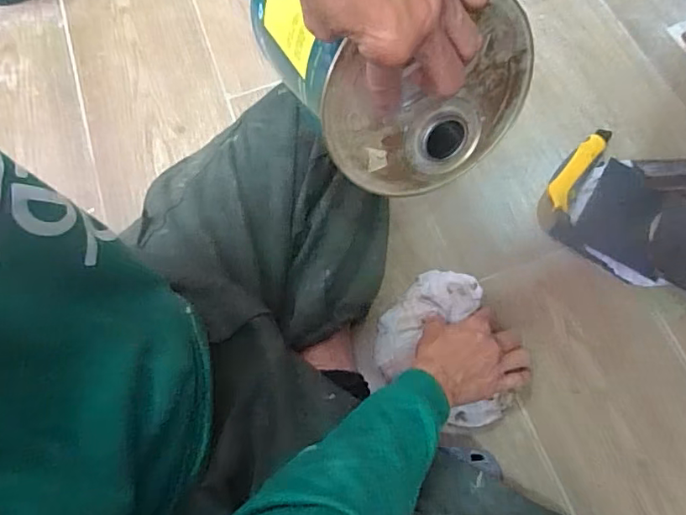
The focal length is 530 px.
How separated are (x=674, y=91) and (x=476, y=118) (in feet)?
1.785

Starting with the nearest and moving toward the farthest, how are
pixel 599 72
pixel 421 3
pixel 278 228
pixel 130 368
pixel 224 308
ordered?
pixel 421 3 → pixel 130 368 → pixel 224 308 → pixel 278 228 → pixel 599 72

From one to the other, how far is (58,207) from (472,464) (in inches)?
15.89

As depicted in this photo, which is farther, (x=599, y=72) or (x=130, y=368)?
(x=599, y=72)

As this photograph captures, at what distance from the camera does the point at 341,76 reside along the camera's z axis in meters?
0.343

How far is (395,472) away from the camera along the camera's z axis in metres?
0.388

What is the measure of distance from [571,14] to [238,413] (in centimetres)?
77.1

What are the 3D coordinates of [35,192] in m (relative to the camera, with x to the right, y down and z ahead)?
(-0.176, -0.038, 0.317)

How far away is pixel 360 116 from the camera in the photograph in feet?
1.202

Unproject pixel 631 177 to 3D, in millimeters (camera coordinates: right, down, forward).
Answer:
(382, -106, 680)

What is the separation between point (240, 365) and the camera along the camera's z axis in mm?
478

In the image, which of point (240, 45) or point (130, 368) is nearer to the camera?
point (130, 368)

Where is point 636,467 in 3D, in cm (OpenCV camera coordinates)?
(32.2, 22.9, 57.2)

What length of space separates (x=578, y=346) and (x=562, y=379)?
0.148 ft

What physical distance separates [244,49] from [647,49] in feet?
2.030

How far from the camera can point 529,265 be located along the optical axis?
0.670 metres

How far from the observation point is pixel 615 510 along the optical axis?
1.818 ft

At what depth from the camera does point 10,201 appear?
0.999 ft

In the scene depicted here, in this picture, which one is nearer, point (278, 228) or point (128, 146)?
point (278, 228)

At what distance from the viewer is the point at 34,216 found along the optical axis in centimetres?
31.9

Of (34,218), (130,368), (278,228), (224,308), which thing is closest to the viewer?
(34,218)

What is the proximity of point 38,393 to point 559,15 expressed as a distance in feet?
2.799

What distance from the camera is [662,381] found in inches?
23.70
